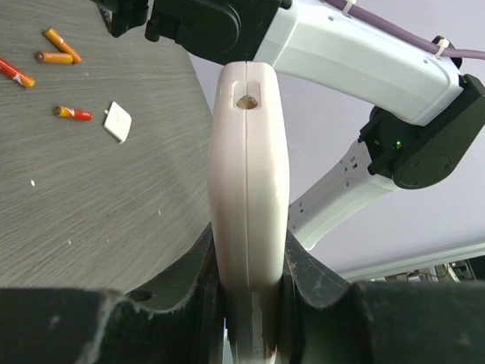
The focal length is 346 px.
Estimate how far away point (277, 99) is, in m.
0.088
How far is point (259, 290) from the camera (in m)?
0.090
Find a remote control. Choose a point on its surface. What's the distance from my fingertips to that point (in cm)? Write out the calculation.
Where the fingertips would meet: at (248, 228), depth ≈ 14.9 cm
Remote control: at (249, 176), depth ≈ 7.2 cm
Forward = object depth − fingertip depth = 7.2 − 14.9 = -7.7 cm
Right of the fingertips ≈ 0.2 cm
Down from the fingertips ≈ -2.0 cm
Distance = √(forward² + right² + down²) = √((-7.7)² + 0.2² + (-2.0)²) = 8.0 cm
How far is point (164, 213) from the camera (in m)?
0.477
